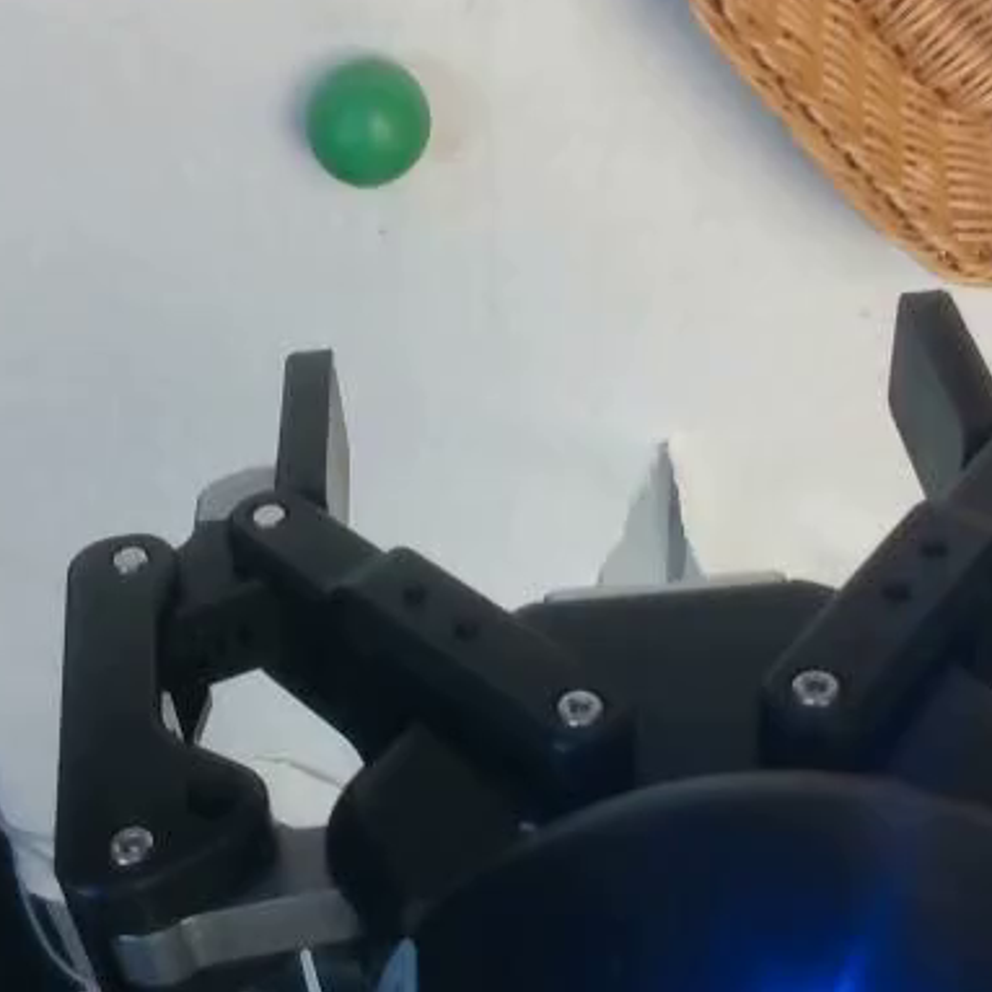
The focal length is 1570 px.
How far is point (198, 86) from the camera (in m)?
0.576
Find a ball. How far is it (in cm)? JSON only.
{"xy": [366, 120], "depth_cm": 54.2}
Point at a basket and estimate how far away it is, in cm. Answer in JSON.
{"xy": [990, 76], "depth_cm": 55.2}
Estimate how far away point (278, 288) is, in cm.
64.1
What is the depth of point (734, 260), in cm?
62.7
